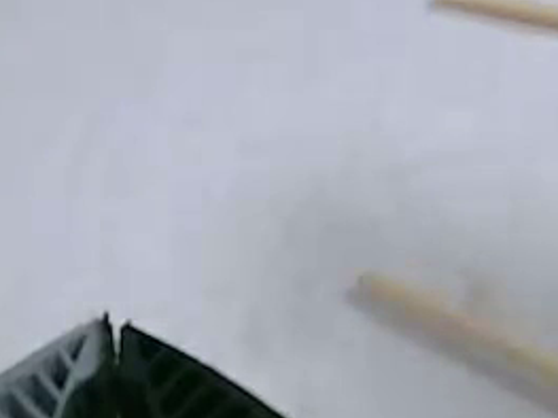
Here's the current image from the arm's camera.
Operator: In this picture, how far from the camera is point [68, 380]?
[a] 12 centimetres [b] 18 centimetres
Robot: a
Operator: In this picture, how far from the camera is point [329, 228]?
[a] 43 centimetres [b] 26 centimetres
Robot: b
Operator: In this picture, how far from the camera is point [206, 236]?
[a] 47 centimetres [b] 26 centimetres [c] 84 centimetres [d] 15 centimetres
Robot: b
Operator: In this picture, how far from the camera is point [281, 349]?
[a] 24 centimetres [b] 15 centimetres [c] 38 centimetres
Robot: a
